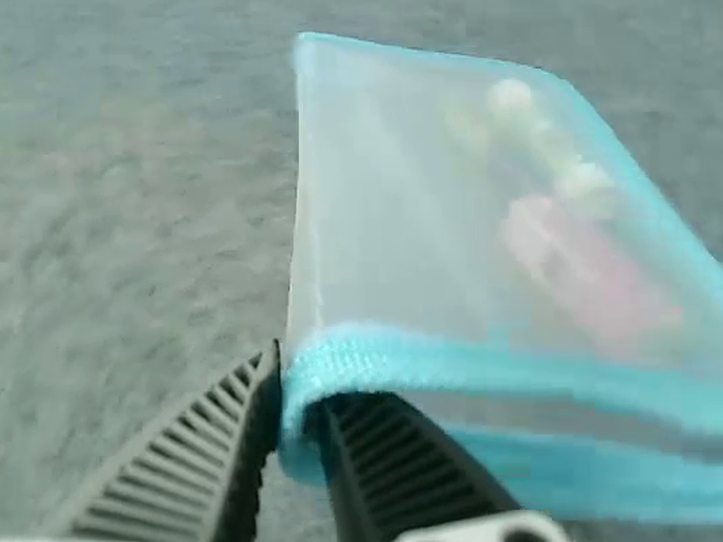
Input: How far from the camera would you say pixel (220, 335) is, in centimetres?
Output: approximately 21cm
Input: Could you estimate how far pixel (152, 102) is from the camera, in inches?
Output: approximately 11in
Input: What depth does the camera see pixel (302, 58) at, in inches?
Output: approximately 11in
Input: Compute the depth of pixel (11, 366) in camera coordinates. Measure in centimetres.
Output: approximately 20cm
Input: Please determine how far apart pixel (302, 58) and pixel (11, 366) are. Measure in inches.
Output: approximately 7in
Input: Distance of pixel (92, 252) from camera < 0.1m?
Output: nope
